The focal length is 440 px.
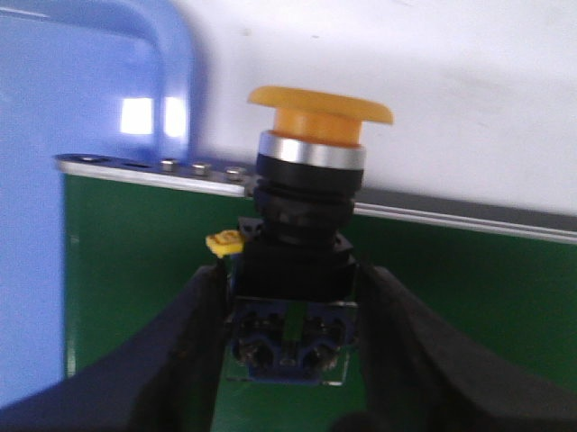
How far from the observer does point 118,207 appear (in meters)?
0.19

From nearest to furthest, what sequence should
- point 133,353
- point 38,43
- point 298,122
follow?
point 133,353 → point 298,122 → point 38,43

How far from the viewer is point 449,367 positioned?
0.242ft

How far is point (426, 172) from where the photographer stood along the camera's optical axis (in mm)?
248

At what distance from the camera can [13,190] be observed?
0.24m

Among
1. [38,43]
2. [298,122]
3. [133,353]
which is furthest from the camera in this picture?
[38,43]

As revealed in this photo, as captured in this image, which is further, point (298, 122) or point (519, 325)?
point (519, 325)

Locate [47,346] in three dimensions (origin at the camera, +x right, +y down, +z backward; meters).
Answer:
(-0.141, 0.088, -0.260)

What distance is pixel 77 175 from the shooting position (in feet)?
0.60

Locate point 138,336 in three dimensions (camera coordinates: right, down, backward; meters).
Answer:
(-0.029, 0.027, -0.084)

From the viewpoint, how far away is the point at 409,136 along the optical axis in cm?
24.5

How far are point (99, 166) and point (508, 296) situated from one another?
181 mm

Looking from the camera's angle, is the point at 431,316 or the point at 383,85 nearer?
the point at 431,316

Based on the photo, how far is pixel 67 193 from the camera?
186 millimetres

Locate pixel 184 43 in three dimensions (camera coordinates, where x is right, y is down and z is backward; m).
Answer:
(-0.050, -0.072, -0.210)

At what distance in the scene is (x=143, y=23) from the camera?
215 mm

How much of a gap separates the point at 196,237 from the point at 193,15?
12.2 cm

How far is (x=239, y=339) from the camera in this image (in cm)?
12.3

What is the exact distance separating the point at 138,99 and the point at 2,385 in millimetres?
194

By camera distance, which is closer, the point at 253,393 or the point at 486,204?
the point at 253,393

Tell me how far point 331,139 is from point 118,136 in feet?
0.53

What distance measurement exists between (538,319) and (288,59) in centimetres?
17.3
